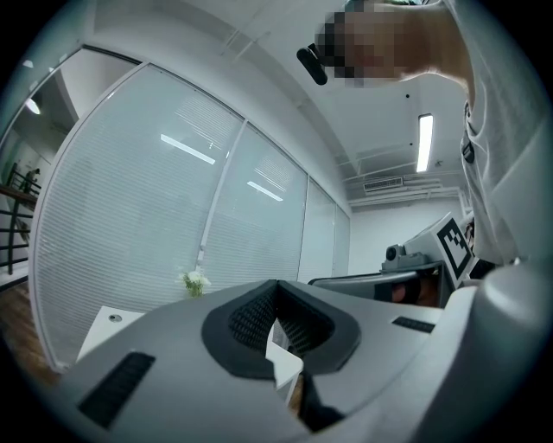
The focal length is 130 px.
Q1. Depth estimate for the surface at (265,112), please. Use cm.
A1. Close to 123.3 cm.

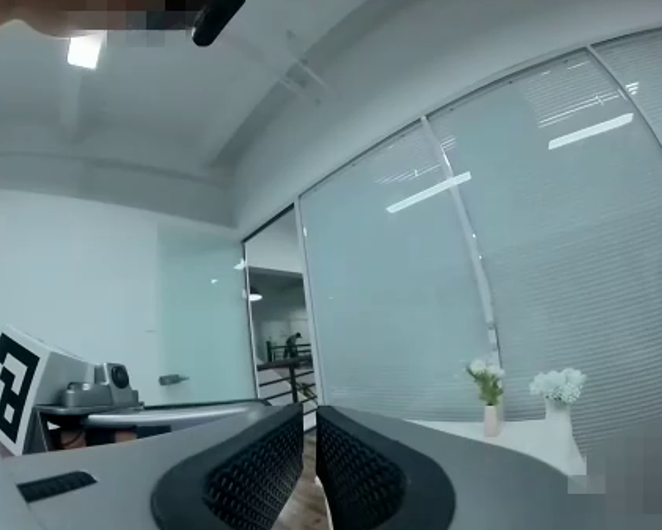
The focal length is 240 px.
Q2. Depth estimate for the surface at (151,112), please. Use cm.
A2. Close to 182.4 cm.

